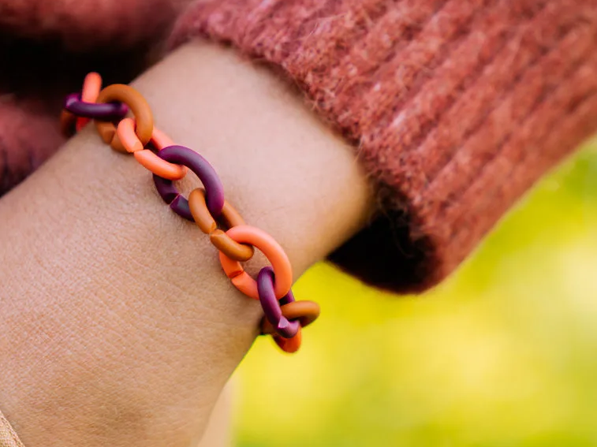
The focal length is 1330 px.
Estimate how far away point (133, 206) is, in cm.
28.5
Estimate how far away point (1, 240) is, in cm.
28.8
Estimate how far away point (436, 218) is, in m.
0.314
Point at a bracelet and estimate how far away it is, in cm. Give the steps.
Pixel: (196, 200)
Endpoints: (87, 78), (307, 323)
Apparent span = √((307 − 87)² + (323 − 78)²) = 329 px
Physical span ≈ 7.0 cm
Distance from the camera = focal length × physical span ÷ apparent span = 1330 × 7.0 ÷ 329 = 28.3 cm
